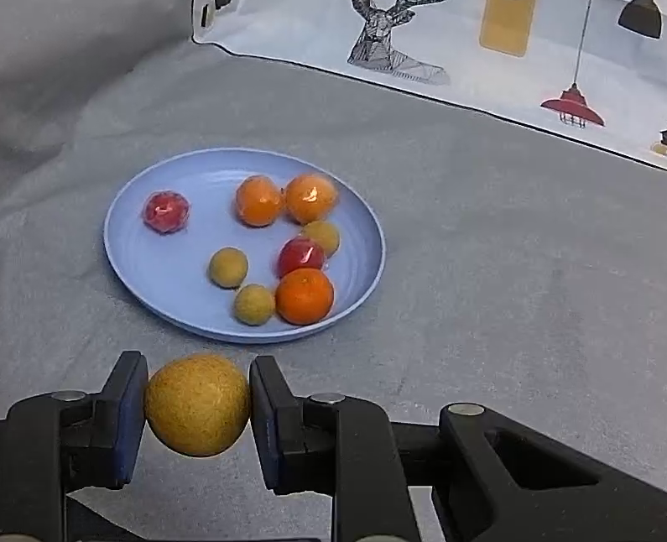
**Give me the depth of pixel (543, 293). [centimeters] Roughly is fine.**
47 cm or so.

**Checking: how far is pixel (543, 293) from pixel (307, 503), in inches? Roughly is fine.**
10 in

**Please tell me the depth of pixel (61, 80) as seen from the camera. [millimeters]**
465 mm, roughly.

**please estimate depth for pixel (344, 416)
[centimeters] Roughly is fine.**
The depth is 10 cm.

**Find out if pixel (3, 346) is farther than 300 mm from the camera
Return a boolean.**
True

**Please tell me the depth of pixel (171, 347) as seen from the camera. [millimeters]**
Somewhere near 381 mm.

